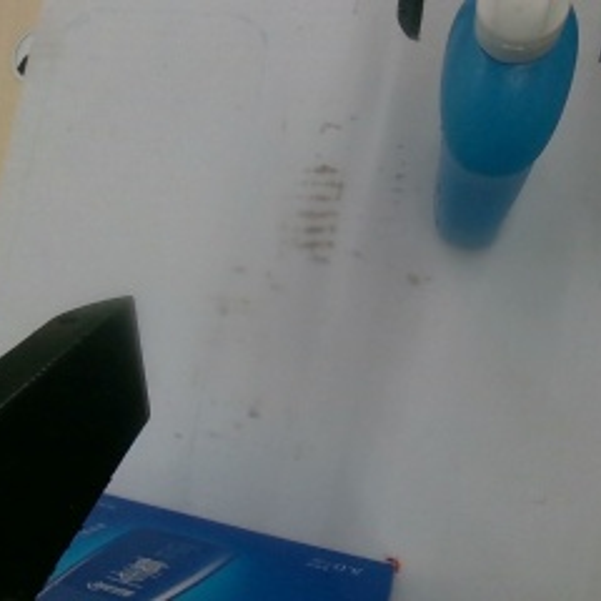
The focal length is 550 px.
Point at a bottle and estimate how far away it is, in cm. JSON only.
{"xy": [512, 43], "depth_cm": 19.8}
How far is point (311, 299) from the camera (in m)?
0.39
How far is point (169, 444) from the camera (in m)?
0.39
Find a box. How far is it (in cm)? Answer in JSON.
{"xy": [146, 554], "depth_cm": 29.6}
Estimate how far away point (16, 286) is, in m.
0.42
